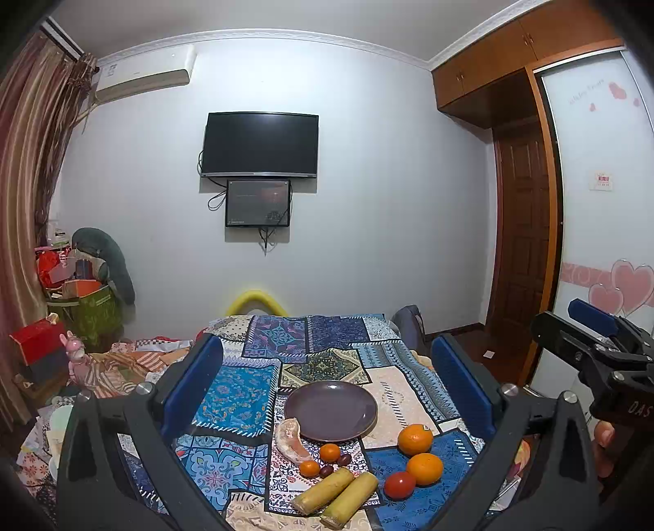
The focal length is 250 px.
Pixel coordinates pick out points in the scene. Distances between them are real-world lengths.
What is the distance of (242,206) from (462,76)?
1867 mm

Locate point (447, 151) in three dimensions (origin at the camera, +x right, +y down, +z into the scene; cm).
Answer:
(99.5, -92.7, 177.4)

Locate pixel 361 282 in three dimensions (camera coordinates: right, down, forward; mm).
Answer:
(234, 129, 1726)

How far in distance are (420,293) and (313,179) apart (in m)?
1.171

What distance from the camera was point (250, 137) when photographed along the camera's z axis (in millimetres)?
1337

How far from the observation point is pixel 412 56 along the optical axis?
58.98 inches

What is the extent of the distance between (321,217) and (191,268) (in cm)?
89.9

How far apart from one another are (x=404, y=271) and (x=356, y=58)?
171.9cm

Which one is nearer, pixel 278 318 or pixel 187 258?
pixel 278 318

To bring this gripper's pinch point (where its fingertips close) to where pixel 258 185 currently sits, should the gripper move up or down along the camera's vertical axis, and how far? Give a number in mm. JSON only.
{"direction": "up", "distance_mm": 495}

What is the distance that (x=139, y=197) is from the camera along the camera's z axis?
1.259 metres

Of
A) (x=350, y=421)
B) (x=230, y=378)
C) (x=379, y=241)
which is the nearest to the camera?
(x=350, y=421)

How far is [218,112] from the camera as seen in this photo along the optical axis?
1255 millimetres

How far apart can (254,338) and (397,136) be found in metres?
1.658

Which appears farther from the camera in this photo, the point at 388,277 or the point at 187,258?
the point at 388,277

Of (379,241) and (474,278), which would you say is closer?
(379,241)

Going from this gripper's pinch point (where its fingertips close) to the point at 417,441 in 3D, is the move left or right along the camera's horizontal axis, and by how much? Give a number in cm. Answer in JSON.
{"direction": "right", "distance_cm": 15.5}

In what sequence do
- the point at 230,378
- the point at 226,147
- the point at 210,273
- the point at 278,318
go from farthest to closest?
the point at 210,273
the point at 226,147
the point at 278,318
the point at 230,378

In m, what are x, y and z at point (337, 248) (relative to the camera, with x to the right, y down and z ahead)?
(0.059, -0.097, 1.648)

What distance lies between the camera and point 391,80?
1.564m

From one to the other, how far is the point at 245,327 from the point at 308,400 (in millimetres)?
376

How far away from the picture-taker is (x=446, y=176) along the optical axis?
5.895 ft

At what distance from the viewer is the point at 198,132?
1.303m

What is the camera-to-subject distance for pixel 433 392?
1.702ft

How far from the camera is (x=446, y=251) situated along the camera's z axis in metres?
1.891

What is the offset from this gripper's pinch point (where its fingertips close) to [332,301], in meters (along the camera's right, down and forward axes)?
(0.028, 0.221, 1.560)

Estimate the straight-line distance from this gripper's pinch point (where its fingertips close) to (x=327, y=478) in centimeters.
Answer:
31.5
